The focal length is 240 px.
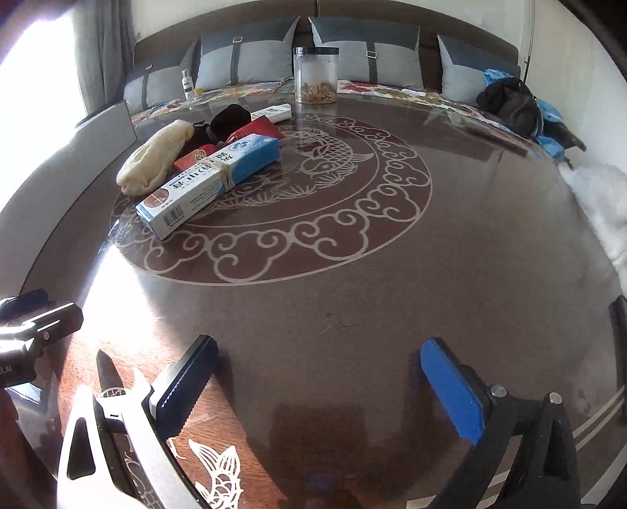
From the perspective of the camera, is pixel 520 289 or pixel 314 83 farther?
pixel 314 83

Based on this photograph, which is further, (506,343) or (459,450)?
(506,343)

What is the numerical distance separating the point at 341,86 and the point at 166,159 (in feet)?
2.939

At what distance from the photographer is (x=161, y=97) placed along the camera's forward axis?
906mm

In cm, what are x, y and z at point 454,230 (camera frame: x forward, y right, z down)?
(16.6, 10.7, -3.0)

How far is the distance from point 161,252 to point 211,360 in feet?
0.330

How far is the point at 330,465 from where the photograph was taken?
0.080 m

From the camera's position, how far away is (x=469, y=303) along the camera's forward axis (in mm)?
128

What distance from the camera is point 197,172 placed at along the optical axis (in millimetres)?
177

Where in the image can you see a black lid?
(317, 51)

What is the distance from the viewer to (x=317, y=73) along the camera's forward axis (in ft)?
1.093

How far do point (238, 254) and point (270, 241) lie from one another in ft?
0.074

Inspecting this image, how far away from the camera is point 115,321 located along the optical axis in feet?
0.386

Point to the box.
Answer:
[211, 178]

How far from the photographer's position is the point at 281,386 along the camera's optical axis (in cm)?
10.3

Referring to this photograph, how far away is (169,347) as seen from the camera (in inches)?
4.39

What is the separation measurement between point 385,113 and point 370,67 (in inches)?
33.29

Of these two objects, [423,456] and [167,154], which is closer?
[423,456]

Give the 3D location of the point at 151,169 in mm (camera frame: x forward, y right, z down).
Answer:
(184, -166, -99)
